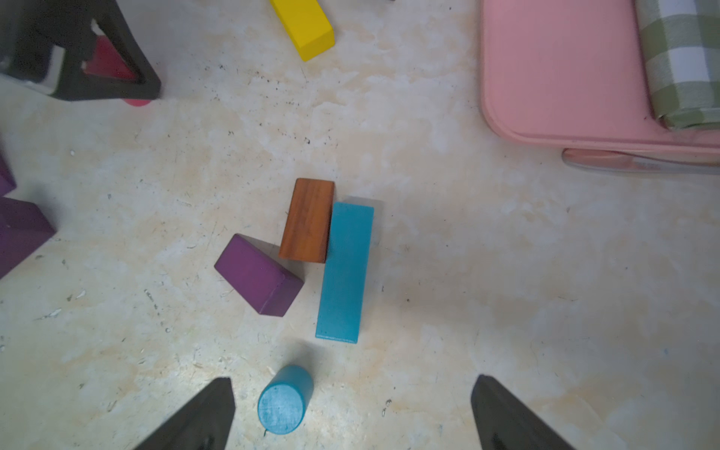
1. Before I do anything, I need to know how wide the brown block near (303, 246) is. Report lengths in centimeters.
3.0 centimeters
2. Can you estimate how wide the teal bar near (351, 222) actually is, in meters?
0.029 meters
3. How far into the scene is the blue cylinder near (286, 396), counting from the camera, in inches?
6.0 inches
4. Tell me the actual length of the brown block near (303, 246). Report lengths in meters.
0.057 meters
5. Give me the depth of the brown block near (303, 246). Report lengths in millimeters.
170 millimeters
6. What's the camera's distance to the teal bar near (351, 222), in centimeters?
17.8 centimeters
